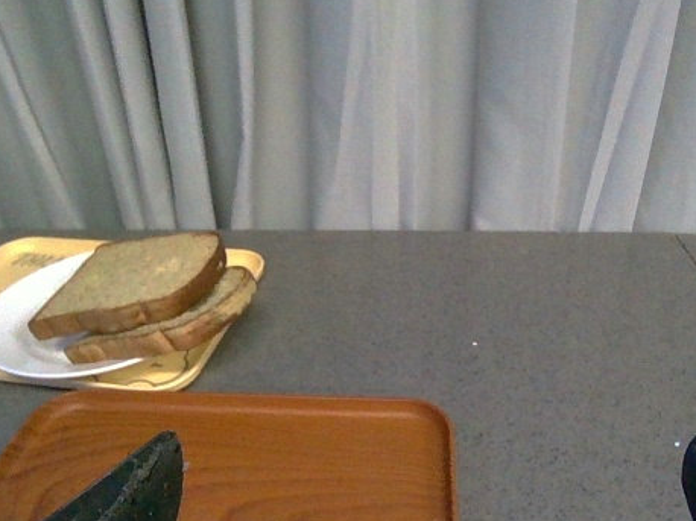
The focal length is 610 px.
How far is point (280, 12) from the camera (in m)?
0.586
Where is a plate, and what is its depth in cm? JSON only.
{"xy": [6, 345], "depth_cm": 49.7}
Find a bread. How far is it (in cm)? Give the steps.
Pixel: (134, 284)
Edges: (52, 296), (222, 271)
Size in pixels = √((222 − 52)² + (296 − 271)²) = 172 px
Physical size ≈ 13.2 cm
Depth = focal length × physical size / size in pixels = 610 × 13.2 / 172 = 46.8 cm
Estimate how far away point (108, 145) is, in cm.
65.8
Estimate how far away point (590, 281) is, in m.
0.606
